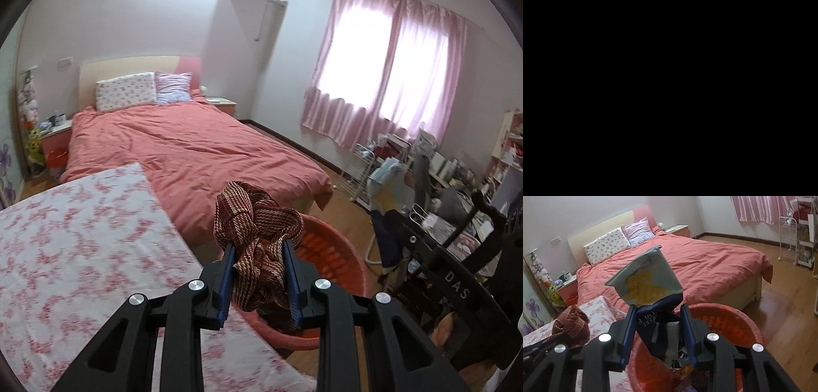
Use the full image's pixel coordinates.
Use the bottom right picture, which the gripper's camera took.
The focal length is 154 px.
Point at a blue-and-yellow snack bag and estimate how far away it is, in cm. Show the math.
Pixel: (647, 282)
Edges: (631, 262), (681, 339)
Size in pixels = sqrt((681 - 631)**2 + (339 - 262)**2) = 92 px
Real size ~ 7.6 cm
Distance from the camera = focal length * real size / size in pixels = 154 * 7.6 / 92 = 12.7 cm
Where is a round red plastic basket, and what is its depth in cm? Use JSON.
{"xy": [747, 329], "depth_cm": 26.7}
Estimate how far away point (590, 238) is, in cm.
222.1
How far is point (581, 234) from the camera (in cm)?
216.4
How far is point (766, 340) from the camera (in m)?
0.811
